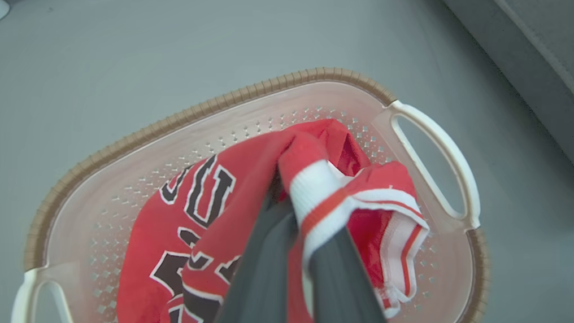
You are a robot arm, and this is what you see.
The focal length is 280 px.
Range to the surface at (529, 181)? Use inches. 14.5 inches.
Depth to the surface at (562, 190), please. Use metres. 0.364 metres.
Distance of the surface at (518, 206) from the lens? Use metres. 0.358 metres.
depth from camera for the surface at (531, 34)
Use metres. 0.272 metres.
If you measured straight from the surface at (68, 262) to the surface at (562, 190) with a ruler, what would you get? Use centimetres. 58.2 centimetres.
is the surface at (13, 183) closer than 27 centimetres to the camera No.
